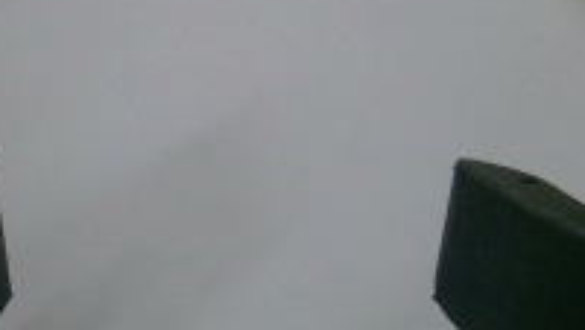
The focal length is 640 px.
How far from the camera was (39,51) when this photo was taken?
0.164 meters

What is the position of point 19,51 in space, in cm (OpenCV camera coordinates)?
(-7.3, -3.1, 16.2)

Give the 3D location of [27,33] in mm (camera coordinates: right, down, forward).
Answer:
(-72, -36, 165)

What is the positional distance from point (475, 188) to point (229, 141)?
0.284ft

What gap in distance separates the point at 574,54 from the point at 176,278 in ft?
0.584

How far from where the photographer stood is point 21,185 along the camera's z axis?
5.76 inches

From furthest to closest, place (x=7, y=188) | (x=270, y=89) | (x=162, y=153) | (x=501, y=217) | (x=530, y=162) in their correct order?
(x=530, y=162) → (x=270, y=89) → (x=162, y=153) → (x=7, y=188) → (x=501, y=217)

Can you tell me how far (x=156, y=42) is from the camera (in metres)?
0.181

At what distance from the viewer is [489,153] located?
0.215 metres

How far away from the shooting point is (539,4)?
25.9cm

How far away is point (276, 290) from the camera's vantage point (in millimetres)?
163

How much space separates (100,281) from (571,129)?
171mm

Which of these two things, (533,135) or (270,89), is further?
(533,135)

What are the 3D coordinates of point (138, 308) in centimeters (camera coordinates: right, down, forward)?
(-3.6, 3.4, 14.5)

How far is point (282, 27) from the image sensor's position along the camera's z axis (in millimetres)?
203

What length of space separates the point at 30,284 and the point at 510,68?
17.7cm

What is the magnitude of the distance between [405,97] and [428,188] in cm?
3.1

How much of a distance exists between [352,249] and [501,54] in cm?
10.2

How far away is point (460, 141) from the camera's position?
0.696 ft

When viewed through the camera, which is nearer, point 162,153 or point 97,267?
point 97,267

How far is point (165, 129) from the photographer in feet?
0.558

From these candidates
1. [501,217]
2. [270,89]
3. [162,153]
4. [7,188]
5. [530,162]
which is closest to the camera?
[501,217]
